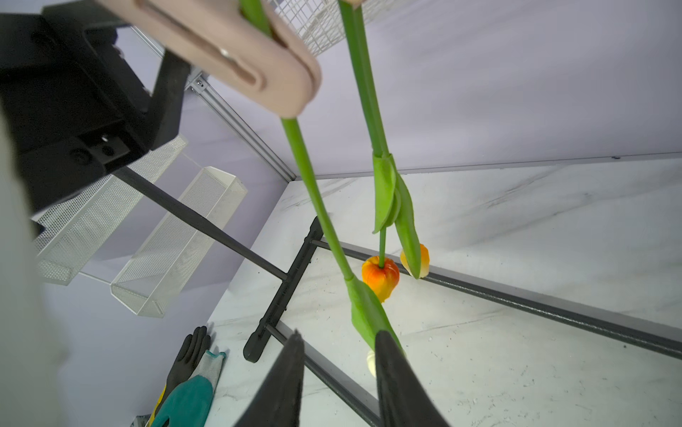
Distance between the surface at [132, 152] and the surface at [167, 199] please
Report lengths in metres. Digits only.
0.243

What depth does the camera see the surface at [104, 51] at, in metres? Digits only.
0.115

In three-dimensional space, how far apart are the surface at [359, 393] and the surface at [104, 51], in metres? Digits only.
0.406

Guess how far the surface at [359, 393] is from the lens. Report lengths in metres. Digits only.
0.333

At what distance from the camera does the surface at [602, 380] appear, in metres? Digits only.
0.221

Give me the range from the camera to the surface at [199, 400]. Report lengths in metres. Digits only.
0.474

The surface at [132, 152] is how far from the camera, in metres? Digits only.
0.144

